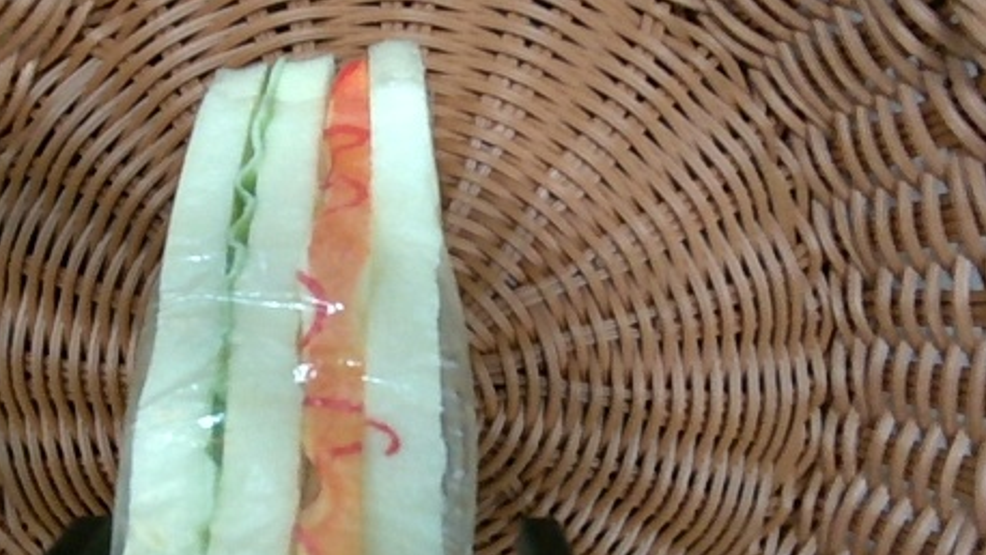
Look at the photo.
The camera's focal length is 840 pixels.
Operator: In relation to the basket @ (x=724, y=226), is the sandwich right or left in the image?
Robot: Left
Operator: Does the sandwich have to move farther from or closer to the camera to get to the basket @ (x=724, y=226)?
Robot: Farther
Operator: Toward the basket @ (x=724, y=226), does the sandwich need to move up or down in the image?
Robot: Up
